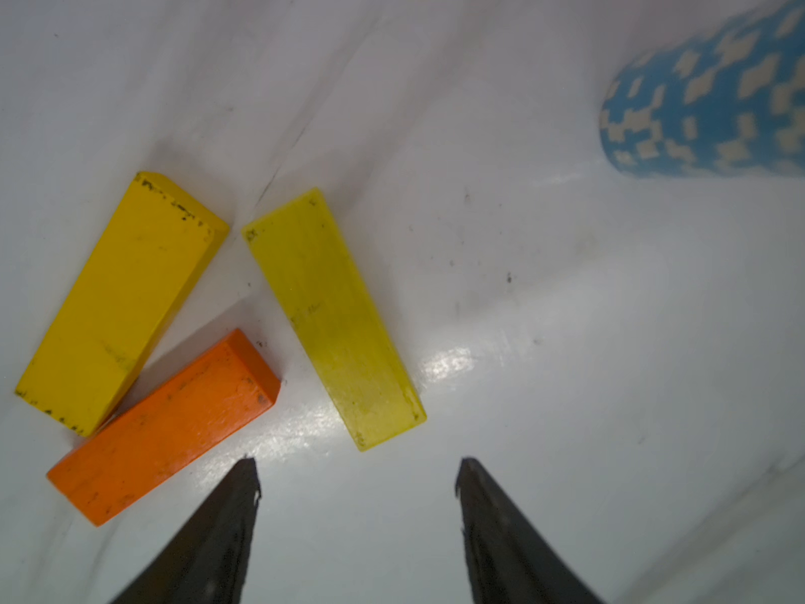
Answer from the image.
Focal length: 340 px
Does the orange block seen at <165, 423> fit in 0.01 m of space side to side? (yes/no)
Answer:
No
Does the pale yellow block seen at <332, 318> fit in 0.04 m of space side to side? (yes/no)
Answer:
Yes
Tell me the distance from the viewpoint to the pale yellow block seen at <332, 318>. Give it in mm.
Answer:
Roughly 114 mm from the viewpoint.
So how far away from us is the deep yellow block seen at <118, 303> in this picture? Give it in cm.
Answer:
Approximately 11.3 cm.
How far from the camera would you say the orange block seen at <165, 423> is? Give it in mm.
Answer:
Maybe 124 mm.
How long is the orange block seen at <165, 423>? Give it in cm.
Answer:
Around 9.0 cm, longest side.
